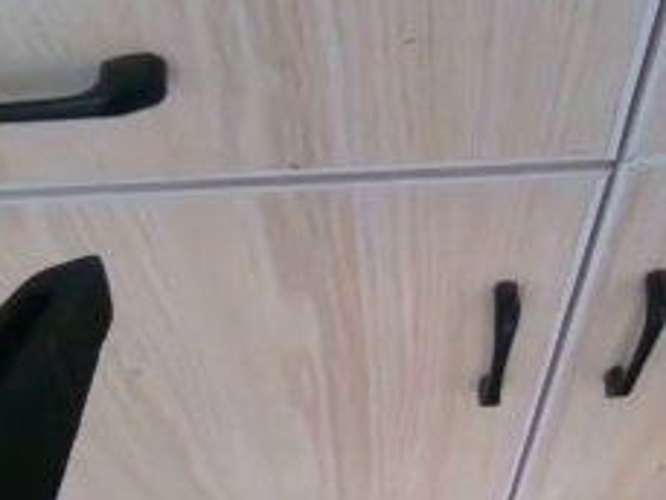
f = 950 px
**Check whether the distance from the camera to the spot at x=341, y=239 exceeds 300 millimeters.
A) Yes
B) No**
A

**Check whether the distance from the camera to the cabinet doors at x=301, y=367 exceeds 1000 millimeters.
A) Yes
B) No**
B

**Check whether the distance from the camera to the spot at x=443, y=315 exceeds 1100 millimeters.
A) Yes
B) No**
B

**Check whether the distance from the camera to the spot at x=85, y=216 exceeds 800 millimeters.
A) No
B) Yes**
A

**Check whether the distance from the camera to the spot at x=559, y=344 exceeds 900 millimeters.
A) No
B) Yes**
A

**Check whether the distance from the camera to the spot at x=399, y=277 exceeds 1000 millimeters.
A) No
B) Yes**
A

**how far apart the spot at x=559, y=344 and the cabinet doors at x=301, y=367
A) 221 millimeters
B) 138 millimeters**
B

